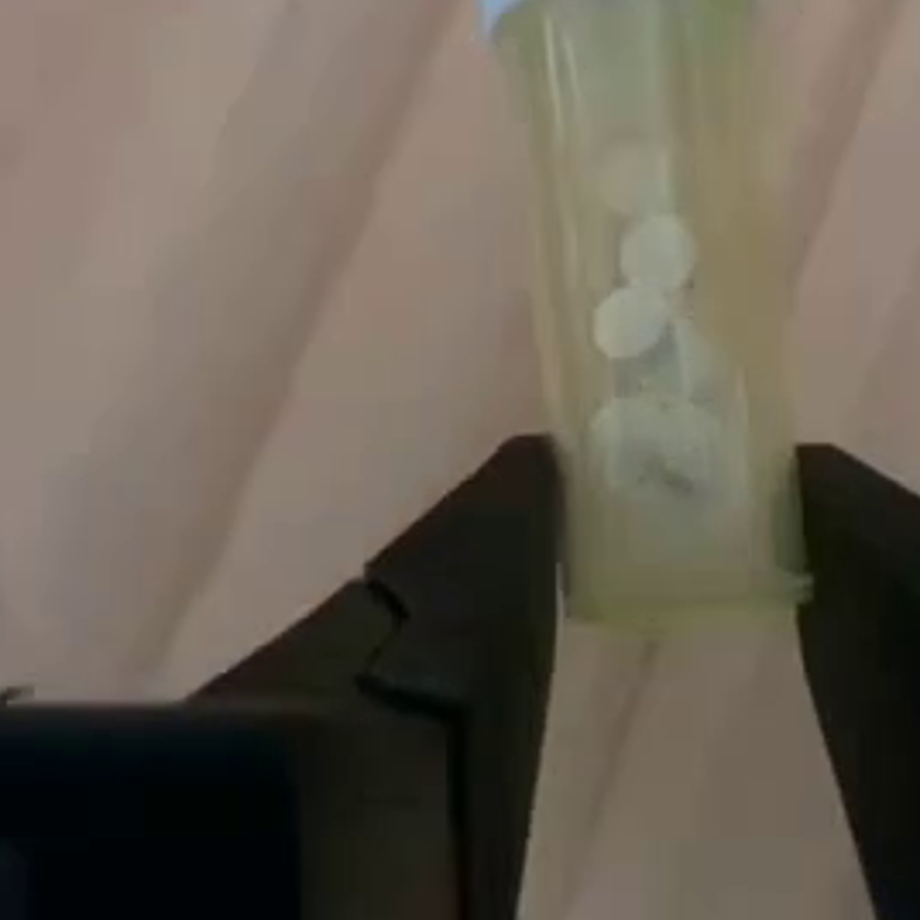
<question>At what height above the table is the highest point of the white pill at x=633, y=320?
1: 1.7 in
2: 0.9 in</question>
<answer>1</answer>
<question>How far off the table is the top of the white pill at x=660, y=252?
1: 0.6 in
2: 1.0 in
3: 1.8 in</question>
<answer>3</answer>
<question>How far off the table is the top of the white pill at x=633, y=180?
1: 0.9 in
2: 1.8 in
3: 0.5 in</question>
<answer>2</answer>
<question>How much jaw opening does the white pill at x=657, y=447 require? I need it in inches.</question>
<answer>0.4 in</answer>
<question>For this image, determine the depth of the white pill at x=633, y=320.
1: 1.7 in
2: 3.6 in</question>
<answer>2</answer>
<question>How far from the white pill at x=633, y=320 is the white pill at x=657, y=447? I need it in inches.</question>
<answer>0.4 in</answer>
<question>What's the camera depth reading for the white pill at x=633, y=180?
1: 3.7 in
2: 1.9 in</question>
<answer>1</answer>
